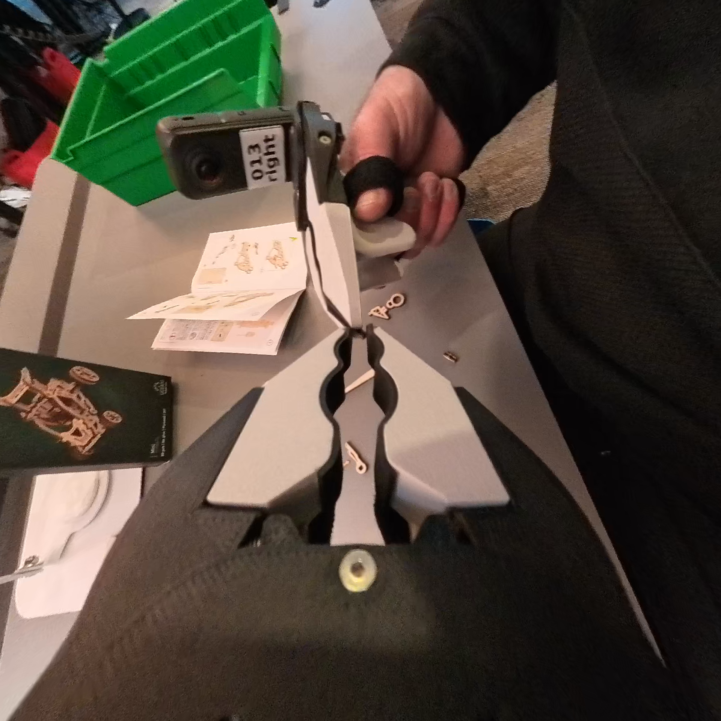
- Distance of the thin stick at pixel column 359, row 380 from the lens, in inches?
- 10.6 inches
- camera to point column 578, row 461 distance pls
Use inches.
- 8.3 inches
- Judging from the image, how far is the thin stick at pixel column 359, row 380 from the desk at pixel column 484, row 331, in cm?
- 11.5 centimetres
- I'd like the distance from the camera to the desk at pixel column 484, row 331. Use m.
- 0.252 metres
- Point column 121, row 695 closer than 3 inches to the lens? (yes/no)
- yes
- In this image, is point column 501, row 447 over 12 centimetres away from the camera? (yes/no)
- no
